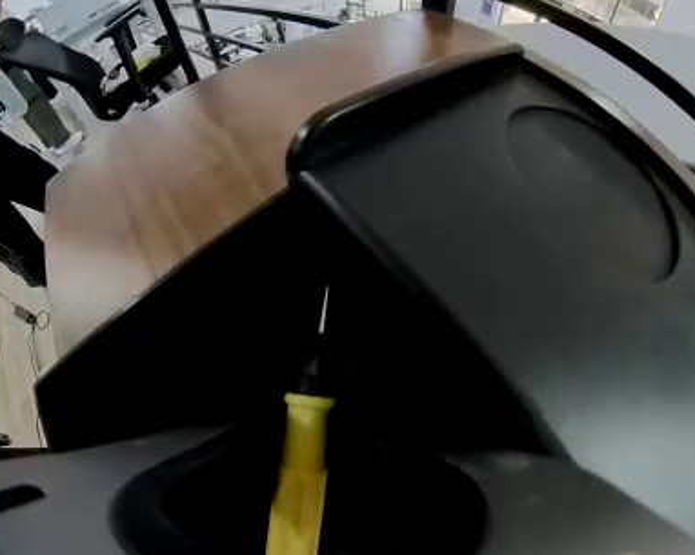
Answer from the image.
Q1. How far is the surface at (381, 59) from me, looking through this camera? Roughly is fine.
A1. ~26 centimeters

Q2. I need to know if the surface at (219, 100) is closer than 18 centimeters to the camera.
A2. no

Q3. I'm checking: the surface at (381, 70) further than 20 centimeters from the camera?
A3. yes

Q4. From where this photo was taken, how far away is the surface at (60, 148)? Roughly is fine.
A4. ~146 centimeters

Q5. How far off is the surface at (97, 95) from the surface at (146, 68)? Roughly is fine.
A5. ~33 centimeters

